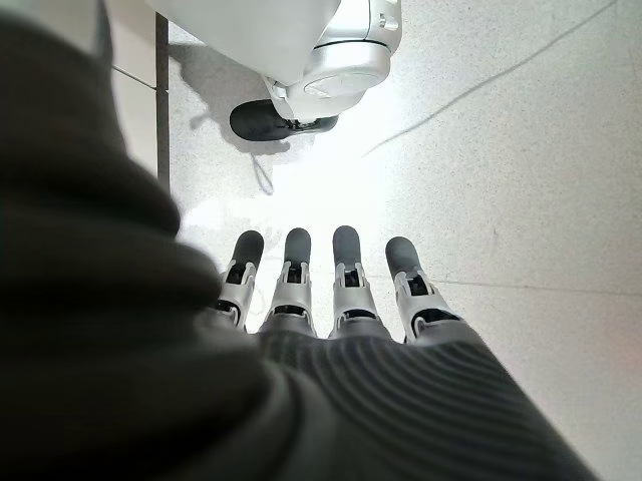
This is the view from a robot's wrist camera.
[request] Find the distance between the spot at <293, 224> and the pale floor at <521, 180>.
[reply] 39.2 centimetres.
[request] Find the distance between the spot at <371, 172> and the spot at <485, 208>.
[reply] 20.3 centimetres.
[request] Find the distance between the spot at <606, 335> and the spot at <623, 143>.
[reply] 34.1 centimetres.
[request] Find the distance between the spot at <293, 210> and the spot at <228, 86>.
[reply] 23.7 centimetres.
[request] The pale floor at <521, 180>: less than 27 centimetres from camera? (Y/N)
[reply] N.
